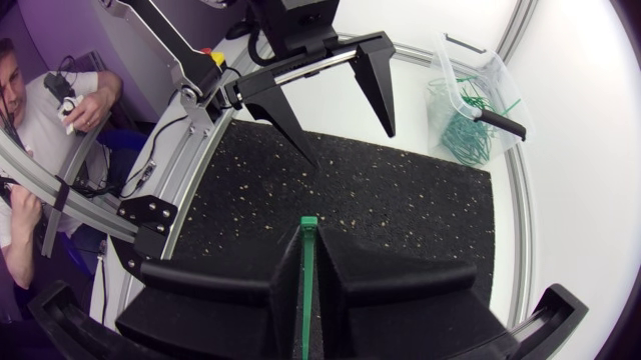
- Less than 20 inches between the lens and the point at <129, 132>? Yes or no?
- No
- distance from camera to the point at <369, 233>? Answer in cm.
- Approximately 34.8 centimetres.
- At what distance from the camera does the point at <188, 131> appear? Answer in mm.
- Approximately 431 millimetres.
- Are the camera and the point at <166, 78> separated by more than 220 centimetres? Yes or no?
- No
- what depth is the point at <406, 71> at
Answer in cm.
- Close to 56.7 centimetres.
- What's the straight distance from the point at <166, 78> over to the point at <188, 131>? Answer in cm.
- approx 112.9 centimetres
